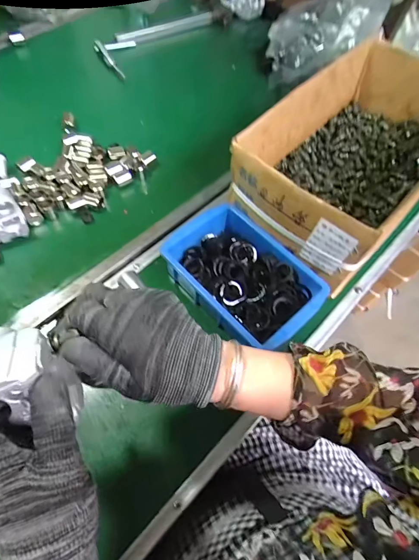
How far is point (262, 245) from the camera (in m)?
0.446
